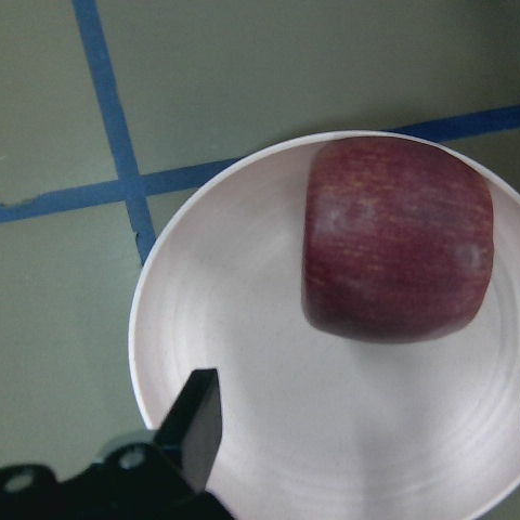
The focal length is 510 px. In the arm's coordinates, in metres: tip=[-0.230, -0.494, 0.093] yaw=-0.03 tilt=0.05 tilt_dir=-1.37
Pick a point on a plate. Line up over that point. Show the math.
Plate: pixel (304, 433)
Going straight down, the gripper lands at: (367, 349)
Offset right in the picture ≈ -0.029 m
Offset up in the picture ≈ -0.074 m
Picture right, in the arm's axes = (cos(yaw), sin(yaw)) = (cos(-0.03), sin(-0.03)) = (1.000, -0.030)
Picture up, in the arm's axes = (-sin(yaw), cos(yaw)) = (0.030, 1.000)
Move = offset right × picture right + offset up × picture up = -0.029 × (1.000, -0.030) + (-0.074) × (0.030, 1.000) = (-0.031, -0.073) m
Target = tip + move = (-0.230, -0.494) + (-0.031, -0.073) = (-0.261, -0.567) m
Length of the move = √((-0.031)² + (-0.073)²) = 0.079 m
Lined up to begin with (within 0.02 m)? 0.079 ≥ 0.02, so no
